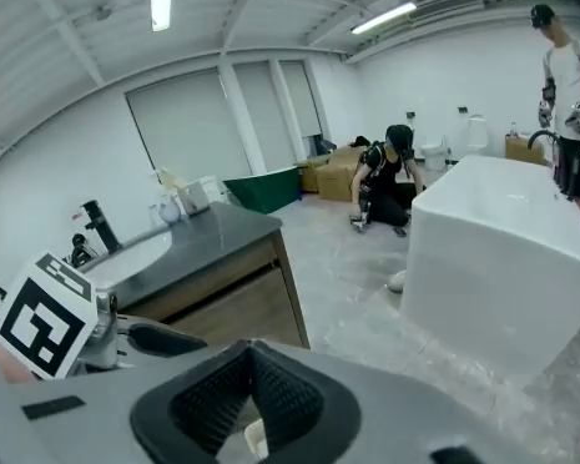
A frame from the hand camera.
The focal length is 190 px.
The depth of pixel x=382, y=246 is 1.51 m.
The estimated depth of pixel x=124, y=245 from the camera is 0.47 m.
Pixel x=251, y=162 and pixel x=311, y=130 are 1.60 m apart.
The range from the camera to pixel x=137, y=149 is 2.19 m.
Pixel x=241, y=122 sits 2.95 m from the camera.
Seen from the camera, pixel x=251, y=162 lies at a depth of 3.26 m.
